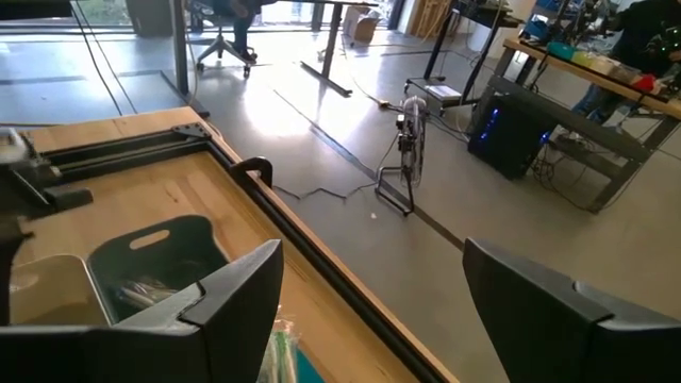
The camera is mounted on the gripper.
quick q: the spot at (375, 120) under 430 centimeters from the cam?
yes
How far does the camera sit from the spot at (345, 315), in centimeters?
48 centimeters
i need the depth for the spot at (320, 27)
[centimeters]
421 centimeters
